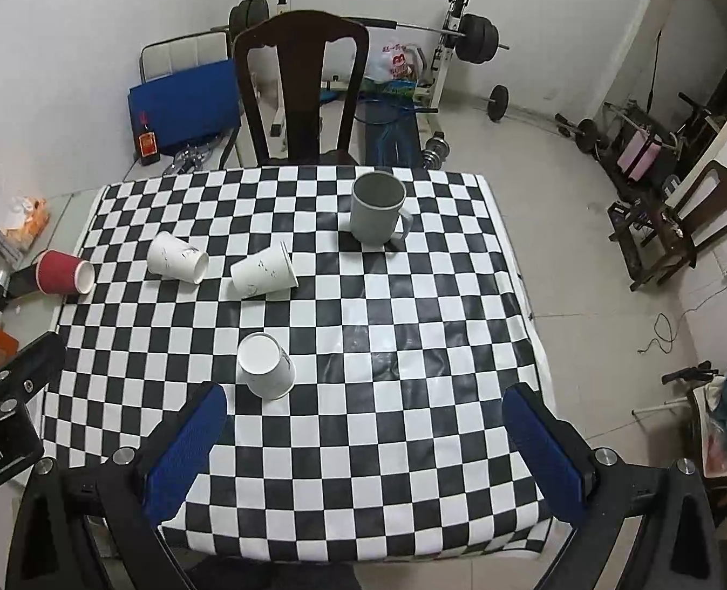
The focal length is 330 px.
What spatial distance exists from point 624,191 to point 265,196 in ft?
8.812

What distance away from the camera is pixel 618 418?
1.168m

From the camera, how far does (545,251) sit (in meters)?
1.592

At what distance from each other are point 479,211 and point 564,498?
64.4 cm

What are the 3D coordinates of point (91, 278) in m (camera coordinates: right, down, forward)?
(-0.520, -0.029, 0.478)

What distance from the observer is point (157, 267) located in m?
0.462

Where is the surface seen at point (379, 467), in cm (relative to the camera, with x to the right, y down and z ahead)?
(2.1, 23.3, 40.6)

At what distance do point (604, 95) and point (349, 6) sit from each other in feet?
7.404

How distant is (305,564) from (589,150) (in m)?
3.181

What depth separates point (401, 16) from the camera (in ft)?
5.220

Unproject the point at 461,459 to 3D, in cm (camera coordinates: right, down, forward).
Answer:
(13.9, 23.4, 41.7)

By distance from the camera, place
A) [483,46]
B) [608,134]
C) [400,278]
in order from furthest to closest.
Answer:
1. [608,134]
2. [483,46]
3. [400,278]

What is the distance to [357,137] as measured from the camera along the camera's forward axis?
5.882 feet

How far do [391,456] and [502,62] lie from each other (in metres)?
2.641

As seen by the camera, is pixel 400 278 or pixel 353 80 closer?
pixel 400 278

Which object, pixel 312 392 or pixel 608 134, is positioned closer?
pixel 312 392

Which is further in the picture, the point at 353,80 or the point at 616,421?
the point at 616,421

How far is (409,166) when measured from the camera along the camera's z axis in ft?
5.278

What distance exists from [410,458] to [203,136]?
1.313 metres

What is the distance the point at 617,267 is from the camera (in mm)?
1620

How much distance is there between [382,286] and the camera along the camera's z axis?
0.537 metres

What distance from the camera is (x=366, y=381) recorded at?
18.21 inches

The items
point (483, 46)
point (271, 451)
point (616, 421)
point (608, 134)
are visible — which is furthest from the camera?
point (608, 134)
